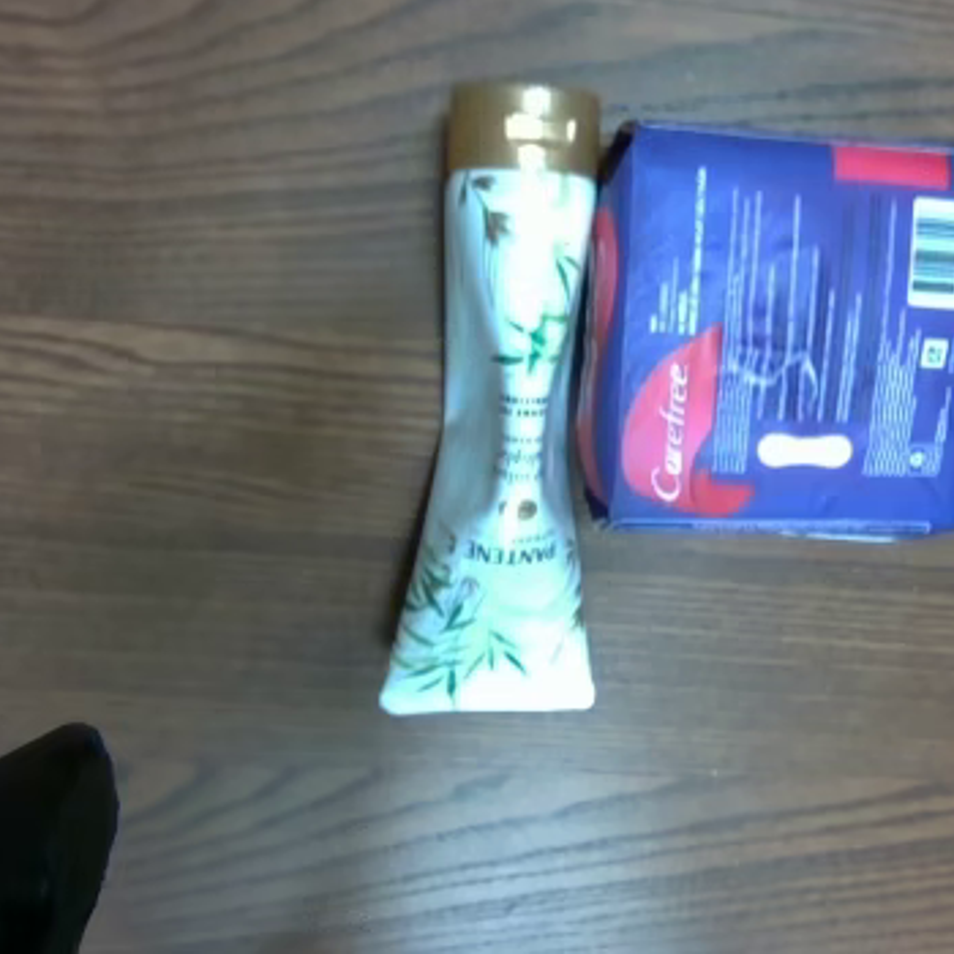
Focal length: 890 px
Would at least one of these be false in the camera view: 'the blue pack is left of the gripper', 'the gripper is right of the blue pack'? Format: JSON Answer: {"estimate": "yes"}
Would shoving the blue pack rightward bring it closer to the middle of the picture? Format: JSON Answer: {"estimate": "no"}
